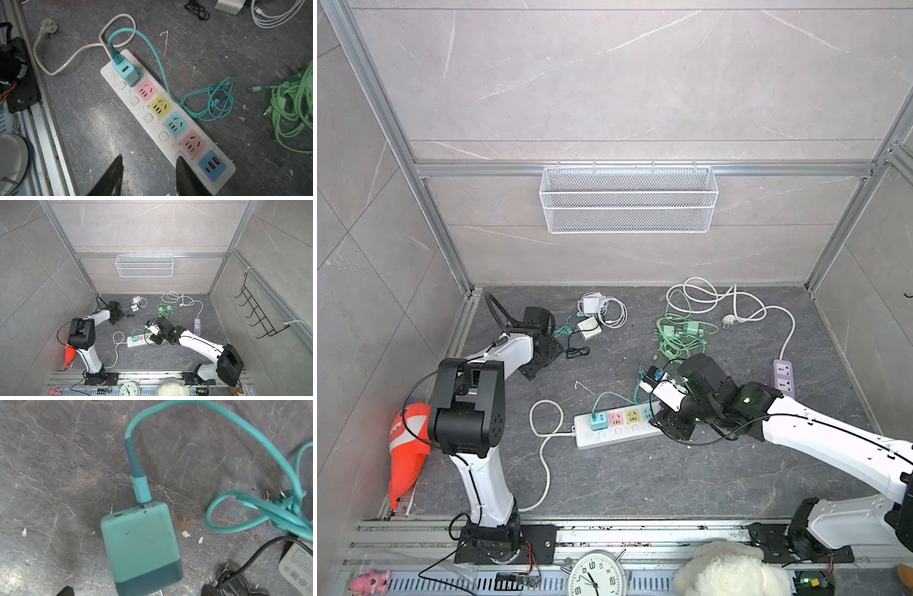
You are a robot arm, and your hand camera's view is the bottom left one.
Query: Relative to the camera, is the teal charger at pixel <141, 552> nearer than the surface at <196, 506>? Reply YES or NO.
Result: YES
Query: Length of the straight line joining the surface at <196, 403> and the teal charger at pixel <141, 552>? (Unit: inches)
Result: 4.1 inches
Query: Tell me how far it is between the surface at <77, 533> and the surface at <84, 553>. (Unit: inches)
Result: 0.6 inches
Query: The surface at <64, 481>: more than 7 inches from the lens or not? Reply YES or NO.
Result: NO
